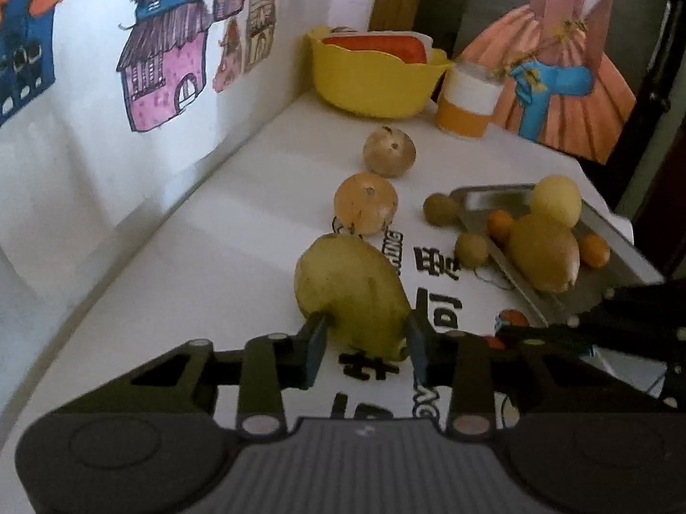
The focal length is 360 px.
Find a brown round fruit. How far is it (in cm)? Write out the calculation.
Location: (364, 200)
Endpoints: (336, 192), (393, 215)
Size in the image = sqrt((393 - 336)**2 + (215 - 192)**2) = 61 px
Actual size ~ 4.6 cm
Depth = focal length * actual size / size in the image = 360 * 4.6 / 61 = 27.1 cm
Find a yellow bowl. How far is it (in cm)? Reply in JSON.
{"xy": [377, 84], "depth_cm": 41.0}
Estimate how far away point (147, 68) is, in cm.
15.6
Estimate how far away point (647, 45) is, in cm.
67.7
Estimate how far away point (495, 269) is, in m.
0.273
